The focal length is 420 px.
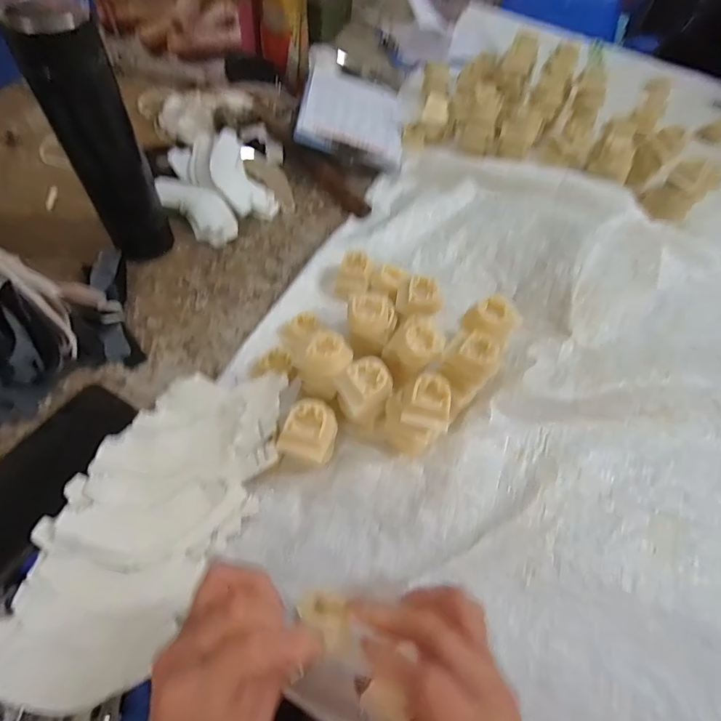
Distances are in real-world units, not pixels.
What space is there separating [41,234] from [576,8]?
7.397 feet

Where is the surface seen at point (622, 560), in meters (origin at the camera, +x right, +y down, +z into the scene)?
(0.217, 0.165, 0.350)

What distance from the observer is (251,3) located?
594 millimetres

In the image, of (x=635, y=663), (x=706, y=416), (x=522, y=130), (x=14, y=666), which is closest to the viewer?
(x=14, y=666)

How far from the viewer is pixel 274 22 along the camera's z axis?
60.9 cm

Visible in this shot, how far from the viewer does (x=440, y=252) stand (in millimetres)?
510

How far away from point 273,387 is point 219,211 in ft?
0.866

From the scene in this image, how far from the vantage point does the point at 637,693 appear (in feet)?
0.996

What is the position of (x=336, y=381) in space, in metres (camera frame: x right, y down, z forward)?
(-0.021, 0.018, 0.364)

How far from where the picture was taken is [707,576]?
0.348 m

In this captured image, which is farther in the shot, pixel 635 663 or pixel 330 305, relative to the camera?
pixel 330 305

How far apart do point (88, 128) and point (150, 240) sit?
123 mm

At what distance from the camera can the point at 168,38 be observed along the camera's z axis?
0.617m

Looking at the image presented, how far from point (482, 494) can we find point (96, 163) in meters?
0.471

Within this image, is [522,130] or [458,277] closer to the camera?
[458,277]

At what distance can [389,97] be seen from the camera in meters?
0.691

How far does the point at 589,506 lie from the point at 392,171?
47.5cm

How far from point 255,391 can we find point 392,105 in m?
0.560

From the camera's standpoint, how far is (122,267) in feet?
1.488

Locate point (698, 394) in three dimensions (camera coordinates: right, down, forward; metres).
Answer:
(0.348, 0.035, 0.434)

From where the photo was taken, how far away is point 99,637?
28.8cm

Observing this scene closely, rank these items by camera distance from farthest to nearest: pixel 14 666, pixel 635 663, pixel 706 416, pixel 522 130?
1. pixel 522 130
2. pixel 706 416
3. pixel 635 663
4. pixel 14 666

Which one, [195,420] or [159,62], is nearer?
[195,420]
